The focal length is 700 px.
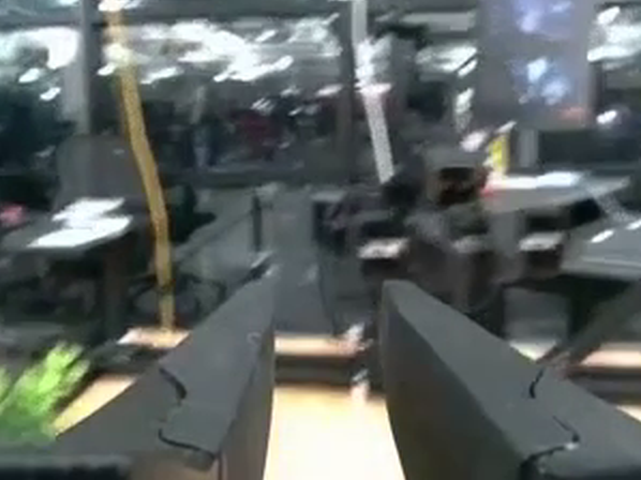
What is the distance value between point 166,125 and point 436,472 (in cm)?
367.6

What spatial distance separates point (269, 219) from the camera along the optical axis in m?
3.704

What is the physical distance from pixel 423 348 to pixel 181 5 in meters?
3.709

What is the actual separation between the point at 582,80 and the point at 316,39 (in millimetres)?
2187

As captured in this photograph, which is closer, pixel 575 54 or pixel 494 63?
pixel 494 63

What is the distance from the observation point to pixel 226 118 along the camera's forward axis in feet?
11.812

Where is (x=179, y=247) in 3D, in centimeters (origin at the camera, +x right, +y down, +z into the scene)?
(-77.3, 3.8, 373.8)

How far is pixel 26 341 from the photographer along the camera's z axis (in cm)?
325.7

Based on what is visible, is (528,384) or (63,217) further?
(63,217)

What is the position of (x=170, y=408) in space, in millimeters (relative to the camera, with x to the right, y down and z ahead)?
(-14, 16, 65)

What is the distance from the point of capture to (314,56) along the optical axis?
11.646ft

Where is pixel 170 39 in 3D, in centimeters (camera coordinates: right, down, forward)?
(-79.0, -105.2, 353.3)

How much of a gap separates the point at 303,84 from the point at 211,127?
1.752 feet

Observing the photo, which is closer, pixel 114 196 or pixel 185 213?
pixel 114 196

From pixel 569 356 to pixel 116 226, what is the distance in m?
1.755

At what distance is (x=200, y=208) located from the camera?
3693mm

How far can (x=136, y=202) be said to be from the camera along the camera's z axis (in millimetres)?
2790

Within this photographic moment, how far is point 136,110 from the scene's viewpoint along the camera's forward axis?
348.1 cm

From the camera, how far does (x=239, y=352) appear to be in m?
0.078

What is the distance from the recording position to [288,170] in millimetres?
3645

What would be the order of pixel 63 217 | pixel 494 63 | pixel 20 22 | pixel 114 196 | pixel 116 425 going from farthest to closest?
pixel 20 22
pixel 114 196
pixel 63 217
pixel 494 63
pixel 116 425

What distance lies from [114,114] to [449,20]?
2.400 m

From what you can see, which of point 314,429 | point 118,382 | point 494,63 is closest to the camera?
point 314,429
